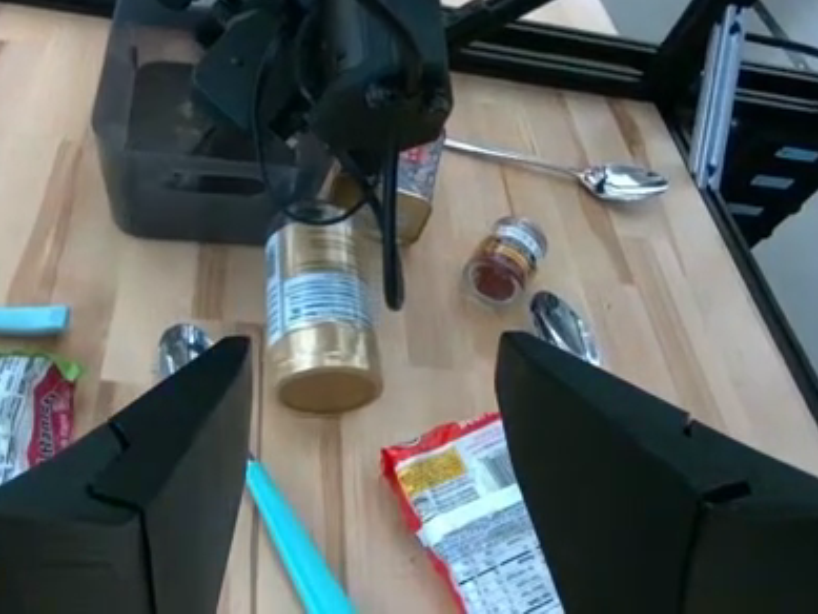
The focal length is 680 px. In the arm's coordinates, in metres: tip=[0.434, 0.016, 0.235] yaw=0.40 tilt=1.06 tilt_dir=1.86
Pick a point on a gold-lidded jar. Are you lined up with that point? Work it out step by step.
Gold-lidded jar: at (320, 318)
Spot straight below the gripper: below the picture
Offset right in the picture ≈ 0.028 m
Offset up in the picture ≈ 0.138 m
Picture right, in the arm's axes = (cos(yaw), sin(yaw)) = (cos(0.40), sin(0.40)) = (0.921, 0.389)
Picture up, in the arm's axes = (-sin(yaw), cos(yaw)) = (-0.389, 0.921)
Move = offset right × picture right + offset up × picture up = 0.028 × (0.921, 0.389) + 0.138 × (-0.389, 0.921) = (-0.028, 0.138) m
Target = tip + move = (0.434, 0.016) + (-0.028, 0.138) = (0.406, 0.154) m
Distance to move = √((-0.028)² + 0.138²) = 0.141 m
Lined up (within 0.02 m)? 0.141 ≥ 0.02, so no
